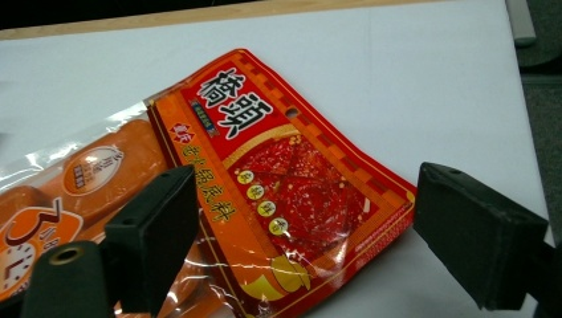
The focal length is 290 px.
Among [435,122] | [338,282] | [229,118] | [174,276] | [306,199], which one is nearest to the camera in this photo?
[174,276]

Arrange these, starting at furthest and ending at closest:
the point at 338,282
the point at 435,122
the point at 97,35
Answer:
the point at 97,35
the point at 435,122
the point at 338,282

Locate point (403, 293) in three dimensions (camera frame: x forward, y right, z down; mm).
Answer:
(112, 48, 52)

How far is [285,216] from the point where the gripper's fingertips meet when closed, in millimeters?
28

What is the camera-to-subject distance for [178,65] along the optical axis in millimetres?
261

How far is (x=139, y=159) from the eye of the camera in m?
0.17

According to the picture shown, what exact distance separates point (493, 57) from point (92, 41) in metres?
0.41

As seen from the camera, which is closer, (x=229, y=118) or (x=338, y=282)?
(x=338, y=282)

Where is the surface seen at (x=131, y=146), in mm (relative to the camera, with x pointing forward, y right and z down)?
(174, -90, -8)

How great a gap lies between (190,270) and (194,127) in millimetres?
91

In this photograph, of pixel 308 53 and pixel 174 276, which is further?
pixel 308 53

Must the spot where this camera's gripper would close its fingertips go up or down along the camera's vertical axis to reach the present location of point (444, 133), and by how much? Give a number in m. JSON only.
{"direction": "up", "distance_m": 0.020}

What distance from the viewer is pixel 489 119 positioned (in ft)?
0.49

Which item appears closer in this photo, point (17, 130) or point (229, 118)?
point (229, 118)

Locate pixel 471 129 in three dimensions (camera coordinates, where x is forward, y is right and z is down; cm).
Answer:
(14.8, 9.8, -1.5)

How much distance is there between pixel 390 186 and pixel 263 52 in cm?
16.4

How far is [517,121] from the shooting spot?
0.472 ft

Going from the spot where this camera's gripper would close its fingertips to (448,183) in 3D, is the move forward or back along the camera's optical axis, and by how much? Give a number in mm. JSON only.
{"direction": "back", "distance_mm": 34}

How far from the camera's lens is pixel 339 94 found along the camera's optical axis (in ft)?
0.61

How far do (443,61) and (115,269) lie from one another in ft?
0.67

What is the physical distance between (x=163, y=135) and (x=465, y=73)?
0.611ft

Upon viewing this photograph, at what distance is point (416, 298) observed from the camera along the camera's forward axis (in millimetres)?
109

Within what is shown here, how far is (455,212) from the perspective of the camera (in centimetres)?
7.5

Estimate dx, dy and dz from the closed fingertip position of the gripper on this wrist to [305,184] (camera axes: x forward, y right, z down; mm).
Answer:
(28, 3, 6)

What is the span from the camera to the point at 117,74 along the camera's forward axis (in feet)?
0.92

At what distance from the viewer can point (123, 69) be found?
0.936ft

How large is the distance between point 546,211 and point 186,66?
0.853ft
